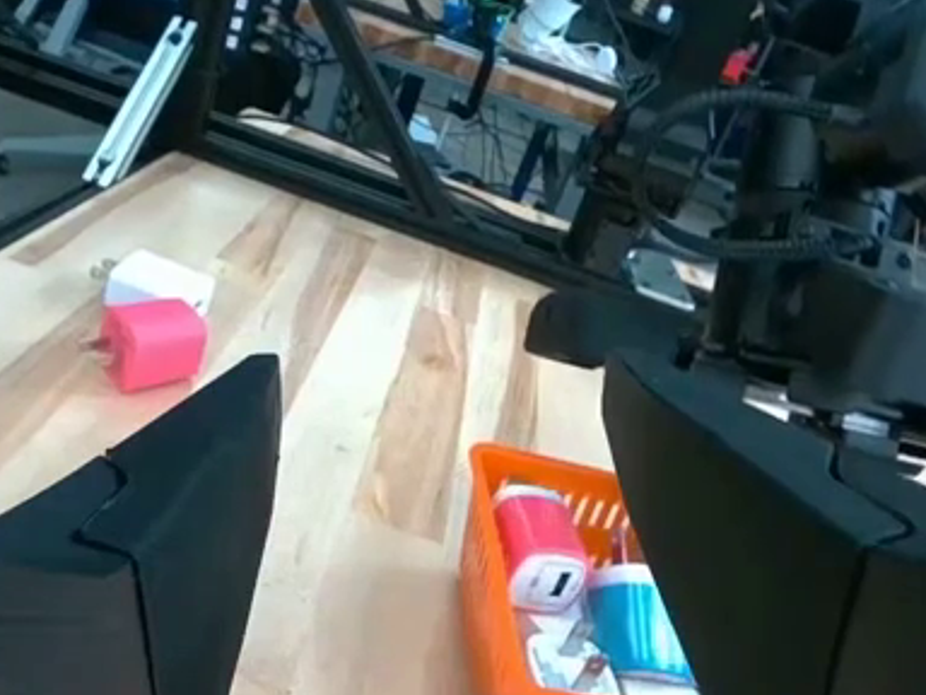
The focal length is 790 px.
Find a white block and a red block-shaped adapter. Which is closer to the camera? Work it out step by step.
White block: at (145, 278), depth: about 41.9 cm
Red block-shaped adapter: at (153, 329), depth: about 36.5 cm
Comparison: 36.5 < 41.9
Closer to the camera: red block-shaped adapter
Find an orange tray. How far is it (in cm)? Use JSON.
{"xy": [587, 486], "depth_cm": 32.4}
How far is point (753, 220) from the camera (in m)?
0.296
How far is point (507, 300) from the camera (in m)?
0.594
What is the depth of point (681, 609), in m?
0.086
